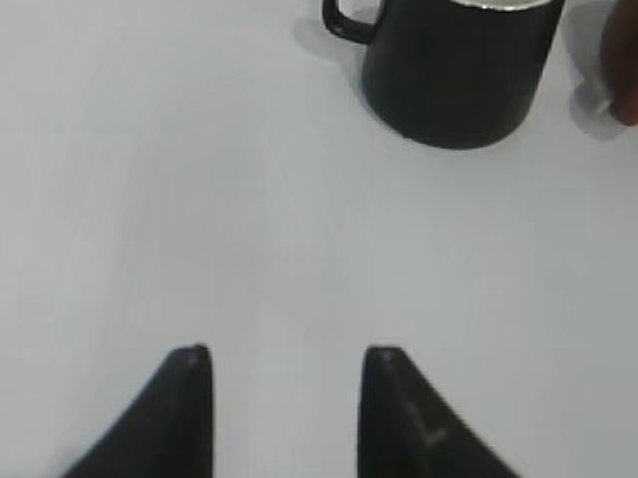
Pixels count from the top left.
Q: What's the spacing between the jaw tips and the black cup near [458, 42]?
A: 28.3 centimetres
